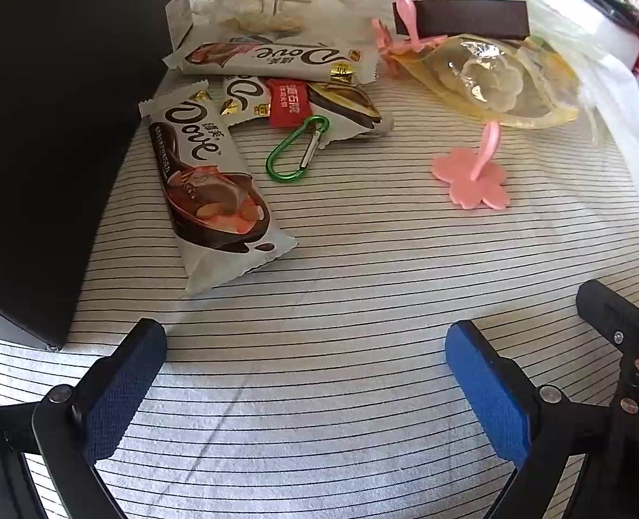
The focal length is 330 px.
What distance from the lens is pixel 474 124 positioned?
0.586 feet

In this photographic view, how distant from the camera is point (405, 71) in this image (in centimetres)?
19.3

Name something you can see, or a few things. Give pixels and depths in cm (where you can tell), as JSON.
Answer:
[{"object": "yellow transparent pouch", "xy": [492, 81]}, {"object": "green metal carabiner", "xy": [297, 149], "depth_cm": 15.8}, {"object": "dark brown rectangular block", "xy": [462, 18], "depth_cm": 15.8}, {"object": "black-striped white tablecloth", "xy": [335, 419], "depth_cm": 9.9}, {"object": "white Dove chocolate bar wrapper", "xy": [213, 198], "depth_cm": 12.8}, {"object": "pink flower-shaped plastic hook", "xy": [473, 173], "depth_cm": 14.9}]

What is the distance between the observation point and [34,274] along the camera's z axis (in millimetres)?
84

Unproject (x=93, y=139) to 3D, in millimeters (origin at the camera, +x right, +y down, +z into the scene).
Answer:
(-104, -53, 120)

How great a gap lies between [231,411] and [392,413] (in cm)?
5.2

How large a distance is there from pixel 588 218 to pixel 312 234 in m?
0.16

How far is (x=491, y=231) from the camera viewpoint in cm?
13.8

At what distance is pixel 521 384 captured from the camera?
0.07 metres

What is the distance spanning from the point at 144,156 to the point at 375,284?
0.13m

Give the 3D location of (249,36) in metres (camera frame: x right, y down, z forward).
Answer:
(-0.055, -0.179, 0.221)

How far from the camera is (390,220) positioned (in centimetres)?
13.9

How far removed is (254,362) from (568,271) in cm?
14.5

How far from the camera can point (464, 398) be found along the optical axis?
10.2cm

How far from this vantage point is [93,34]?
10.0 cm

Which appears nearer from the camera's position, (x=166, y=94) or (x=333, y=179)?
(x=333, y=179)

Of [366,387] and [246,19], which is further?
[246,19]

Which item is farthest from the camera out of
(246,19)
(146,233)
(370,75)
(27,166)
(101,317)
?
(246,19)
